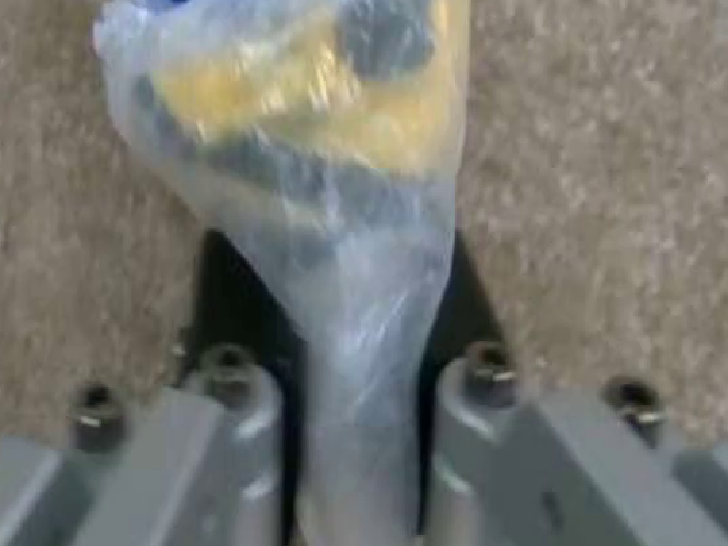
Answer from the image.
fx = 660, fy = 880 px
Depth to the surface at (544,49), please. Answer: 17.8 cm
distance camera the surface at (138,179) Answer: 14.7 cm
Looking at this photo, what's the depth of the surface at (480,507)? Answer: 9.3 cm
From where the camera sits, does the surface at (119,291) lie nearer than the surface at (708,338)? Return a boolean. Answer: true
